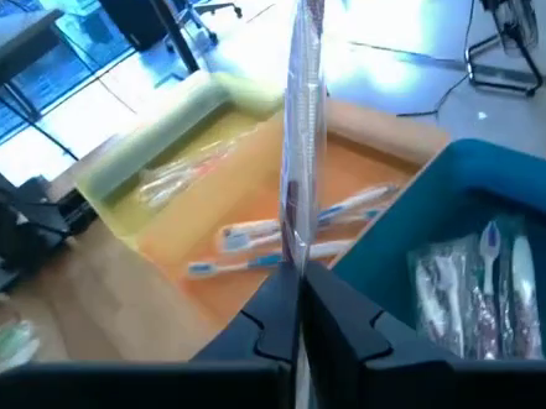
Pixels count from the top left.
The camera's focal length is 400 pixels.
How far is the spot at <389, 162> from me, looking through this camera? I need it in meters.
0.423
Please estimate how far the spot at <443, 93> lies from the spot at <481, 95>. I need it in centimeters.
15.6
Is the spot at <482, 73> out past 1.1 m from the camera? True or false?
true
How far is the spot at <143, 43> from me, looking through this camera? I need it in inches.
124.0
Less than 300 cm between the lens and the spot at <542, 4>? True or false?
true
